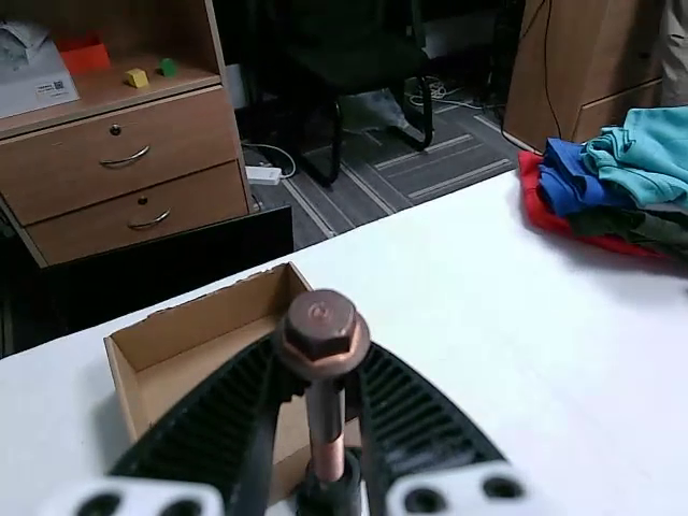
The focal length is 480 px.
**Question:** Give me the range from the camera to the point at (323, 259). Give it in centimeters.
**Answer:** 53.4 centimeters.

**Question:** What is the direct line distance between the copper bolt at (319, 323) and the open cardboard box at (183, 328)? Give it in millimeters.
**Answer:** 347 millimeters.

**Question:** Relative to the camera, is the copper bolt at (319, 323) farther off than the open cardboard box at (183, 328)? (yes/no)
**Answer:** No.

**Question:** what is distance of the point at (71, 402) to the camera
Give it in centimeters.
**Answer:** 40.0 centimeters.

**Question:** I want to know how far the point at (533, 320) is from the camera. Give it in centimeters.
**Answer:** 43.8 centimeters.

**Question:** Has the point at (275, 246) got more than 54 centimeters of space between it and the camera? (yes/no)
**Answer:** Yes.

